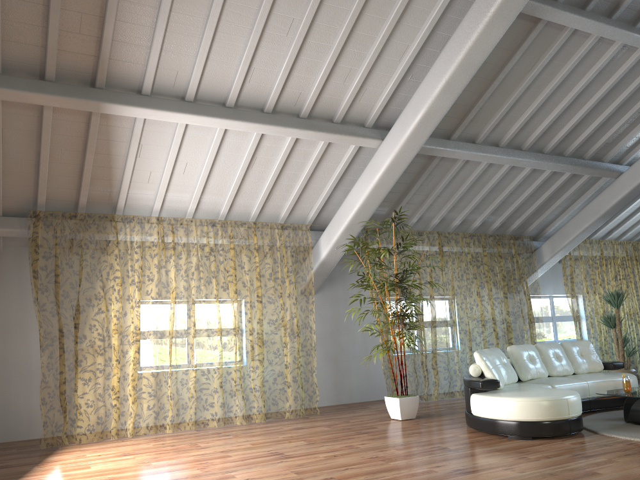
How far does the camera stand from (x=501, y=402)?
530 centimetres

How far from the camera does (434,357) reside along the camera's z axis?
16024 mm

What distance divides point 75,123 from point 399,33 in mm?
3395

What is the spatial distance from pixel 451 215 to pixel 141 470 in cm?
600

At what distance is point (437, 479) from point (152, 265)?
1111 cm

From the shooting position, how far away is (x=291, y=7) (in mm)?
5265

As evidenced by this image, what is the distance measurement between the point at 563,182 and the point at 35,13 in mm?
7502

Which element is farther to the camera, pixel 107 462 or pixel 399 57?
pixel 399 57

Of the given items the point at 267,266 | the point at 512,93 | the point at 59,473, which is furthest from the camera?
the point at 267,266

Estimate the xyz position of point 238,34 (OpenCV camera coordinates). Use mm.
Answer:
(-761, -1929, 5355)

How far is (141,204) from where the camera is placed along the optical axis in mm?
6933

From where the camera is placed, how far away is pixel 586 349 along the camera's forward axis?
7.35 metres

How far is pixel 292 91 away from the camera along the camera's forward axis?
6.08 metres

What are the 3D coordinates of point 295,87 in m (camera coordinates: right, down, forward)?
(-0.26, -1.61, 6.06)

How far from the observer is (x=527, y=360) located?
267 inches

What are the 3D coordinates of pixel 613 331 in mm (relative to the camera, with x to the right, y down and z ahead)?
(4684, 1460, 9106)

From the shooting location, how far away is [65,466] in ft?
16.4

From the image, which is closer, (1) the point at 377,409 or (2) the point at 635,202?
(1) the point at 377,409

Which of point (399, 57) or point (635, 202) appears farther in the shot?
point (635, 202)

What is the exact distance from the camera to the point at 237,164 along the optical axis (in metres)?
6.79

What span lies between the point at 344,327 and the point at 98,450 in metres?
4.19

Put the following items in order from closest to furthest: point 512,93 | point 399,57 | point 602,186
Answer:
1. point 399,57
2. point 512,93
3. point 602,186

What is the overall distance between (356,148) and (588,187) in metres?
4.60
